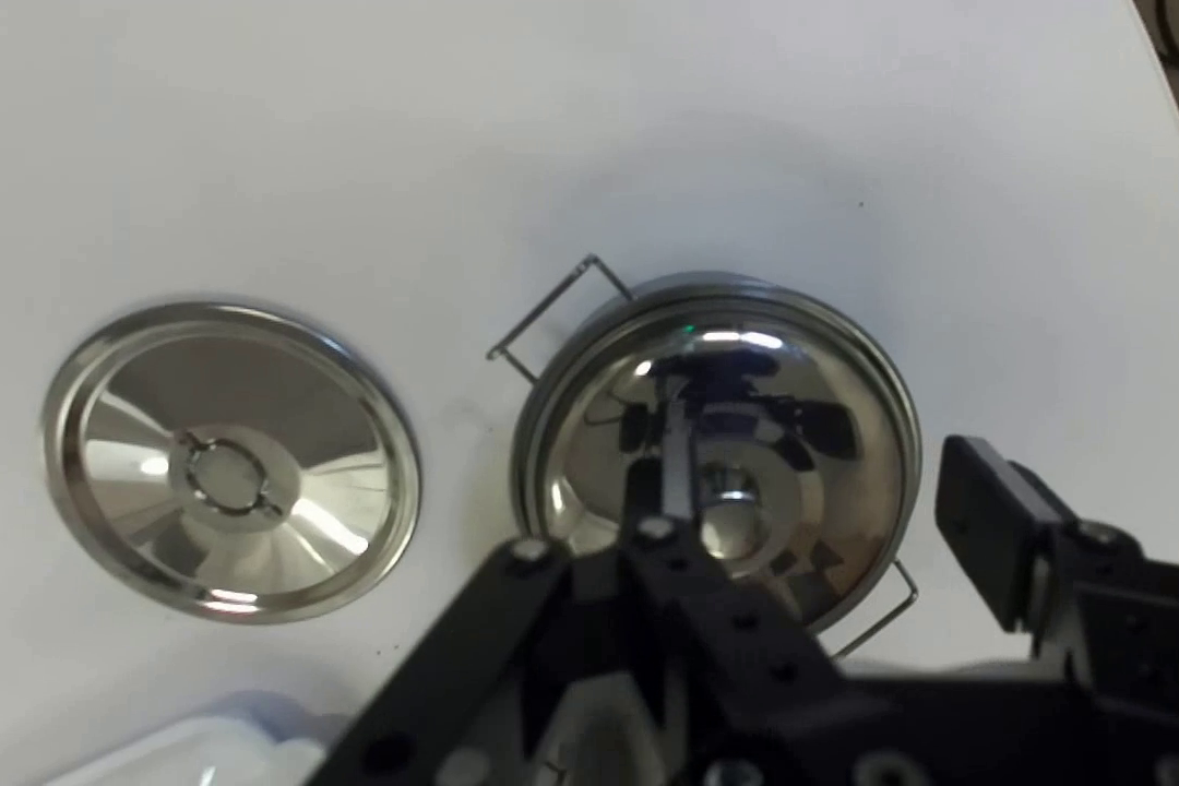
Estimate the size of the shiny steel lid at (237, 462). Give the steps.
True span ≈ 10.0 cm
Edges: (46, 462), (417, 462)
Apparent span = 417 - 46 = 371 px
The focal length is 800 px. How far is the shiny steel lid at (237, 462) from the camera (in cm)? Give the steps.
Distance from the camera = focal length · true span / apparent span = 800 · 10.0 / 371 = 21.6 cm
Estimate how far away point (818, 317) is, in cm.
19.0
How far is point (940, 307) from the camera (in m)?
0.224
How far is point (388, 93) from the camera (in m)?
0.195
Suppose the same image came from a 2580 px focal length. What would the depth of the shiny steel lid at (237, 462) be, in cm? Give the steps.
Distance from the camera = focal length · true span / apparent span = 2580 · 10.0 / 371 = 69.5 cm
